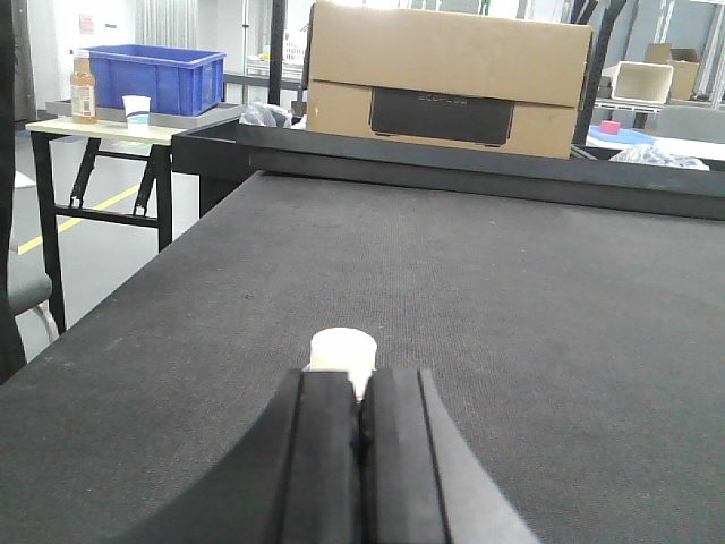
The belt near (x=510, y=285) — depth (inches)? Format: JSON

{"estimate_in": 23.2}

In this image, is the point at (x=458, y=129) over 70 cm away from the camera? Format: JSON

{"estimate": true}

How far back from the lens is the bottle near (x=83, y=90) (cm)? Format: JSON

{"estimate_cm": 163.0}

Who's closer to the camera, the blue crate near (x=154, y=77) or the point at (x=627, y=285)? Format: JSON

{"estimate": "point at (x=627, y=285)"}

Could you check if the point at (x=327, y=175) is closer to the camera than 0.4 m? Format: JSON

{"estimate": false}

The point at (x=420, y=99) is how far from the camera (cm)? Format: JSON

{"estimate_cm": 102.2}

